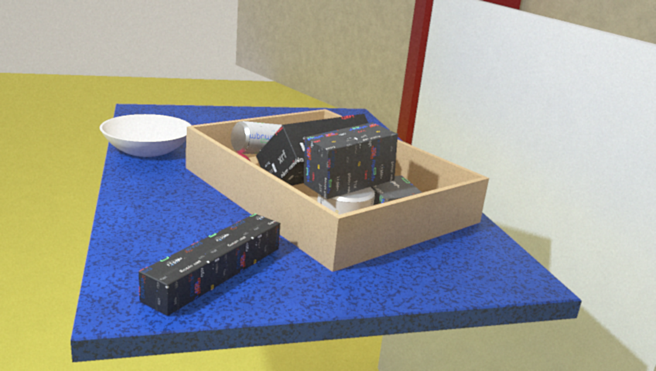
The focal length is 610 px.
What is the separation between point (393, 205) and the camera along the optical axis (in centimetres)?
80.0

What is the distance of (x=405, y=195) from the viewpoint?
0.928 meters

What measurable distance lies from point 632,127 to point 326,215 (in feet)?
1.529

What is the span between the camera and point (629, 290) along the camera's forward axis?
879mm

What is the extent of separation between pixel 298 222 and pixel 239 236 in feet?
0.306

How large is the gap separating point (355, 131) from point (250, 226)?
23.5 cm

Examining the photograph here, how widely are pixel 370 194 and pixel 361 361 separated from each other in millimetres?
1148

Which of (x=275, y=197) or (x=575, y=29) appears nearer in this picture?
(x=275, y=197)

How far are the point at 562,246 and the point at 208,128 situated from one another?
63.2 centimetres

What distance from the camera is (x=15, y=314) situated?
1975 millimetres

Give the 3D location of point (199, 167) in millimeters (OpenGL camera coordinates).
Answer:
(-212, 30, -1007)

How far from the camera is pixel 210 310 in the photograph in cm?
66.8

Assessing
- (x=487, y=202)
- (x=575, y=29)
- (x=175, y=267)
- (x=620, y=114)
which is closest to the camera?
(x=175, y=267)

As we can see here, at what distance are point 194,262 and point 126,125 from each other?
1.810 feet

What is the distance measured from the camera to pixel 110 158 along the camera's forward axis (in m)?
1.055

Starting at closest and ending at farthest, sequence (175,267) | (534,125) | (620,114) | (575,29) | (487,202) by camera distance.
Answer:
(175,267)
(620,114)
(575,29)
(534,125)
(487,202)

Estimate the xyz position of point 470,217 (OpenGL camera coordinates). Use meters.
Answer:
(0.218, -0.049, -0.929)

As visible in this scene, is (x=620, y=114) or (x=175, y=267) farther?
(x=620, y=114)

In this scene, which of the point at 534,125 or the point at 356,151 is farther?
the point at 534,125

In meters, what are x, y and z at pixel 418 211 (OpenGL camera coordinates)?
(0.124, -0.036, -0.838)

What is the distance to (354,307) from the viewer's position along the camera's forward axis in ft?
2.295

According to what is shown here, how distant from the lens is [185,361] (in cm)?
183.9

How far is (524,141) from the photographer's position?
44.27 inches
